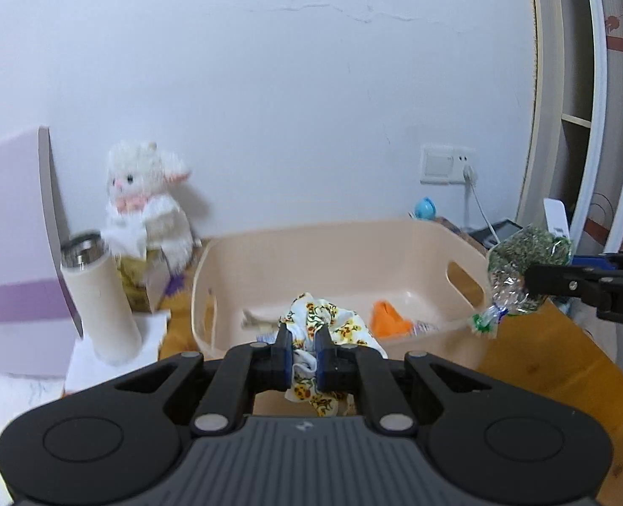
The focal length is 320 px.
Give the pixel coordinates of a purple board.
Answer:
[4,250]

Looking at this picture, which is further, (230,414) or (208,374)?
(208,374)

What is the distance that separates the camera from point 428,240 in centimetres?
40.4

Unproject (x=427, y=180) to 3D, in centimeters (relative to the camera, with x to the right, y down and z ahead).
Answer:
(27.1, -17.0, 68.7)

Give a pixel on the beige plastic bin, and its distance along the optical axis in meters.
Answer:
(439, 242), 0.391 meters

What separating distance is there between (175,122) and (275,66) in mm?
209

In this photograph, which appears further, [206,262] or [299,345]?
[206,262]

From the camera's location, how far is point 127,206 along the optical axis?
43.8 cm

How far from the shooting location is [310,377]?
125 mm

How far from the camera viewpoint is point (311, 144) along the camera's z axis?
588 millimetres

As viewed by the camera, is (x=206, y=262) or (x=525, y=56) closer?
(x=206, y=262)

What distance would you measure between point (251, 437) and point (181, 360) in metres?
0.04

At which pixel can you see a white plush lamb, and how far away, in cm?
[148, 208], 43.9 cm

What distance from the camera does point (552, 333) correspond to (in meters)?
0.36

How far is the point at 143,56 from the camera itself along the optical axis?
16.58 inches

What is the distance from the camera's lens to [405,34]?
1.686 ft

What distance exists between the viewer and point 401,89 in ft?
1.88

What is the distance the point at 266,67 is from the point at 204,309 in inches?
17.61

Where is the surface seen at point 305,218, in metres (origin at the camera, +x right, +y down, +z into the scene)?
(-0.013, -0.073, 0.660)

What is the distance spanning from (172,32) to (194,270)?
1.422 feet

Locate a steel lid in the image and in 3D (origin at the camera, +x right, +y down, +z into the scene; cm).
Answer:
(84, 251), at (-23.4, -0.1, 26.4)
